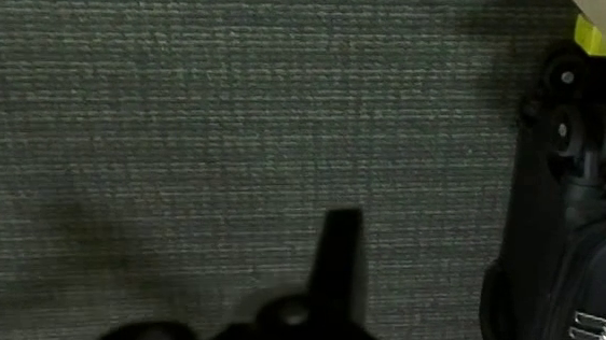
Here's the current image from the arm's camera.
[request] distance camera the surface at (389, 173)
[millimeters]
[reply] 908 millimeters
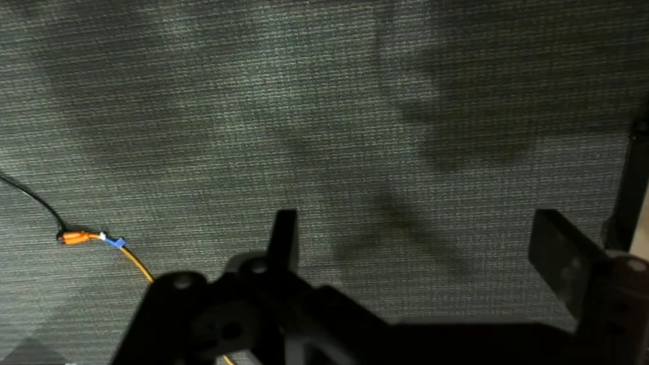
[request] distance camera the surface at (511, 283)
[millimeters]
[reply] 1060 millimeters
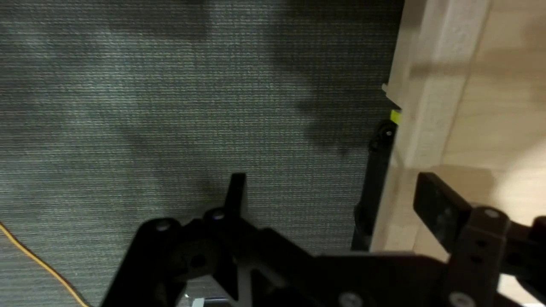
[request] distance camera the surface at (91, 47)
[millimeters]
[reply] 782 millimeters
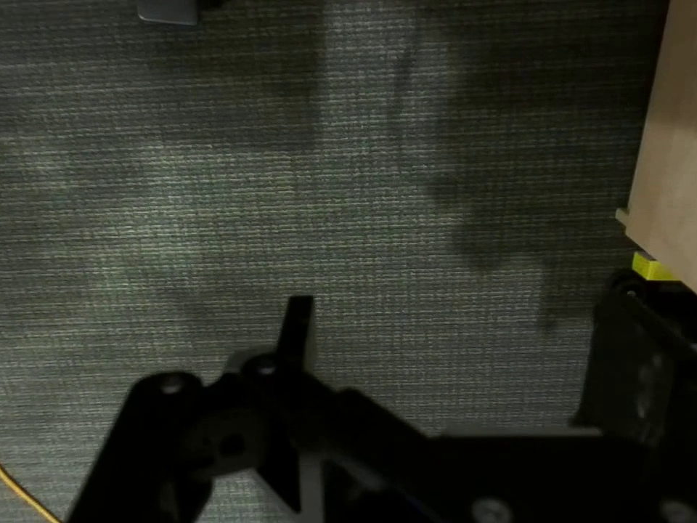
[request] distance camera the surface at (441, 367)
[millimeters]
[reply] 958 millimeters
